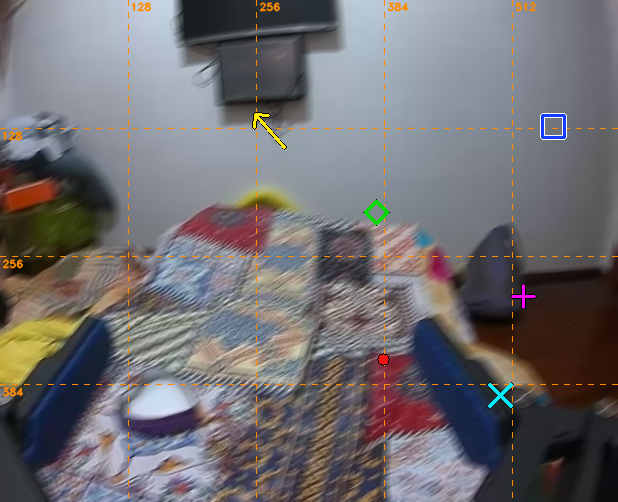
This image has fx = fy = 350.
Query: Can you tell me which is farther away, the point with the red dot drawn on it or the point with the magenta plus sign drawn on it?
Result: point with the magenta plus sign drawn on it
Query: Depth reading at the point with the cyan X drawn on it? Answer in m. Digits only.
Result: 0.07
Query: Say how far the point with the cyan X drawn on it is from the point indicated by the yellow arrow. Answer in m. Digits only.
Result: 1.65
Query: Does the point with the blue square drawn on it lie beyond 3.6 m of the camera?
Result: no
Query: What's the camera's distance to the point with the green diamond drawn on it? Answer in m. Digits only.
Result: 1.69
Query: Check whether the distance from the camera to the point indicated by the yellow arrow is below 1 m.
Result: no
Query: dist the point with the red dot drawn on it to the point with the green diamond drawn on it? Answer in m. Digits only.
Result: 1.27
